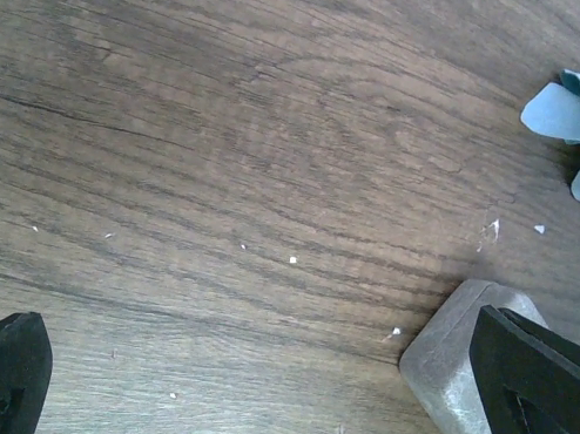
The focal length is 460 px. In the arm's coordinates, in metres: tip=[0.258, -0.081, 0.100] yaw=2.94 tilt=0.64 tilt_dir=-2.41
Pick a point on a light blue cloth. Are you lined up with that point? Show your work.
Light blue cloth: at (578, 112)
Going straight down, the gripper lands at: (166, 272)
Gap right in the picture ≈ 0.218 m
Gap up in the picture ≈ 0.074 m
Picture right, in the arm's axes = (cos(yaw), sin(yaw)) = (cos(2.94), sin(2.94)) = (-0.980, 0.200)
Picture up, in the arm's axes = (-sin(yaw), cos(yaw)) = (-0.200, -0.980)
Move = gap right * picture right + gap up * picture up = 0.218 * (-0.980, 0.200) + 0.074 * (-0.200, -0.980) = (-0.228, -0.029) m
Goal = tip + move = (0.258, -0.081) + (-0.228, -0.029) = (0.030, -0.110) m
Length of the move = sqrt((-0.228)^2 + (-0.029)^2) = 0.230 m
Lined up (within 0.02 m)? 0.230 >= 0.02, so no
